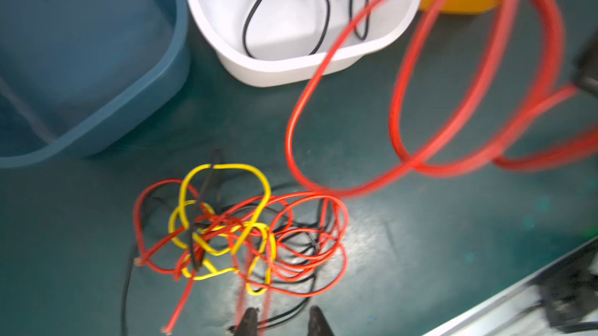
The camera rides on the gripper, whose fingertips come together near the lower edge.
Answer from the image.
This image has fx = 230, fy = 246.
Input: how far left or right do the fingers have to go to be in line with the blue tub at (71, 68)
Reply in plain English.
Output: I need to move sideways to line up with the blue tub at (71, 68), and the move is 6.6 in left.
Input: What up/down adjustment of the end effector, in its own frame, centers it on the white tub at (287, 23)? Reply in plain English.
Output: For the arm to point straight at the white tub at (287, 23), its up/down shift in the end effector's frame is 4.9 in up.
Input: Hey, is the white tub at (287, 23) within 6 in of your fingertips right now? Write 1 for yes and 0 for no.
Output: 0
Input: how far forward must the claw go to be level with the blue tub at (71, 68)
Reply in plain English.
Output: The approach depth from the fingertips to the blue tub at (71, 68) is about 5.8 in.
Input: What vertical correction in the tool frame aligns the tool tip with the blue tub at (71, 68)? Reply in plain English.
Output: Seen from the wrist camera, the blue tub at (71, 68) sits off the gripper axis vertically, at 3.5 in up.
